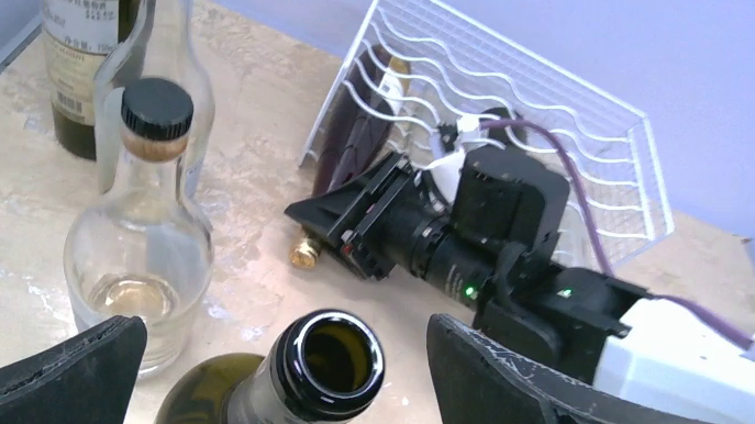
Q1. Please report the distance between the fingertips and the wine bottle at (273, 401). (Unit: centimeters) Number only.
A1. 3.1

